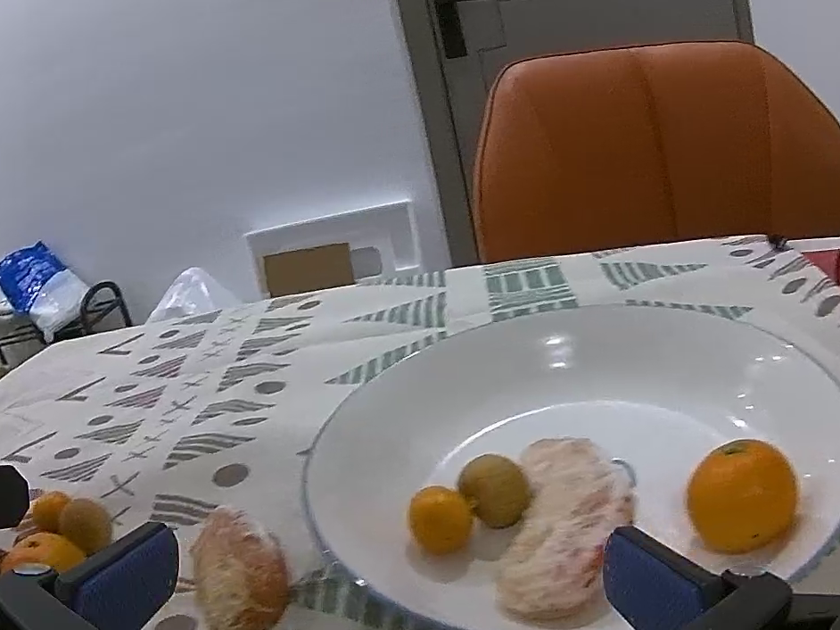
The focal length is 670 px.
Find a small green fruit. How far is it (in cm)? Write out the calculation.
Position in the image: (493, 490)
Edges: (471, 507), (523, 472)
Span in the image = √((523 - 471)² + (507 - 472)²) = 63 px
Real span ≈ 2.3 cm
Depth = focal length × real span / span in the image = 670 × 2.3 / 63 = 24.5 cm
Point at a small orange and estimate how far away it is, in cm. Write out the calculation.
Position in the image: (440, 520)
Edges: (441, 486), (441, 556)
Span in the image = 556 - 486 = 70 px
Real span ≈ 2.5 cm
Depth = focal length × real span / span in the image = 670 × 2.5 / 70 = 23.9 cm
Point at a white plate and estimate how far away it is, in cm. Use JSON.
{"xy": [805, 360], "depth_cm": 22.8}
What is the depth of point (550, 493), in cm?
23.1
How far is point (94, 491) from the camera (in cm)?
32.0
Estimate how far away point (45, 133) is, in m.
1.717
